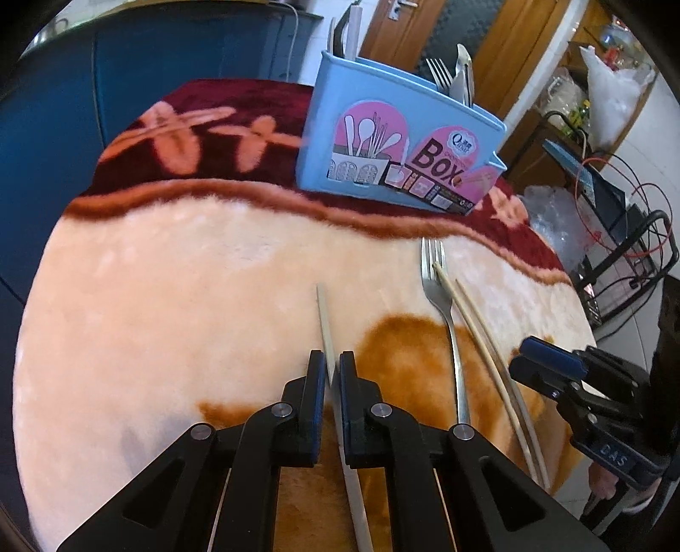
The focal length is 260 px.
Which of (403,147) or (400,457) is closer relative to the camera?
(400,457)

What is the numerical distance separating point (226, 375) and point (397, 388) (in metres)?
0.086

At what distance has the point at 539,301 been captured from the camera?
21.0 cm

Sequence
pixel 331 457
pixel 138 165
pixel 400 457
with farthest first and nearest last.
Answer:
pixel 138 165
pixel 331 457
pixel 400 457

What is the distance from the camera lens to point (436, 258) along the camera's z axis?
183mm

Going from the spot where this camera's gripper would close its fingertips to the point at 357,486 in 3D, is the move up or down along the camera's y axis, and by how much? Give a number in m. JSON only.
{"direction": "down", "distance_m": 0.056}

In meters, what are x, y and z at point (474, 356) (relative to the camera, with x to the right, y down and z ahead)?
(0.093, 0.043, 0.152)

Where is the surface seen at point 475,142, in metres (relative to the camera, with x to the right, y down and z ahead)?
(0.112, -0.118, 0.162)

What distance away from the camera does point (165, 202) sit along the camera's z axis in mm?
145

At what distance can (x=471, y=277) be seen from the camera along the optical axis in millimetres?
190

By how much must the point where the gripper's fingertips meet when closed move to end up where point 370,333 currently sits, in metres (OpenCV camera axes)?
(0.020, -0.011, 0.011)

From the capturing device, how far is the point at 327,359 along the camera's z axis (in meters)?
0.125

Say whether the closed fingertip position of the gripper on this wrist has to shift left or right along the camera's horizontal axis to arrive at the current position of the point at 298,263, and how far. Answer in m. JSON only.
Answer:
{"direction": "left", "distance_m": 0.021}

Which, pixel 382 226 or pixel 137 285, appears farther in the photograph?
pixel 382 226

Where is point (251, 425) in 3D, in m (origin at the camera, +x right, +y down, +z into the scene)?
(-0.025, 0.041, 0.070)

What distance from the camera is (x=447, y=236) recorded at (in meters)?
0.207

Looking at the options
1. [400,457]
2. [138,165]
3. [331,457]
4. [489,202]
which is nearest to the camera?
[400,457]

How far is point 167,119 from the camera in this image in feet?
0.670

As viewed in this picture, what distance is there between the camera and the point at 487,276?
0.650 feet

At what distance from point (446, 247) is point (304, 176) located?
12.7 cm

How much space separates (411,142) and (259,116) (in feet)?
0.615

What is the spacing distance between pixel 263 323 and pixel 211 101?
1.028 feet

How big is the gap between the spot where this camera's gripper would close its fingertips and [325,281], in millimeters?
44

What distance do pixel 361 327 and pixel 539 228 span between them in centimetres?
50.0

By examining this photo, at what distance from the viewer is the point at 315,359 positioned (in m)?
0.111

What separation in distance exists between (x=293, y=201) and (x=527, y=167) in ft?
2.857

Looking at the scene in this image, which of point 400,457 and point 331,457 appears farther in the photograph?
point 331,457
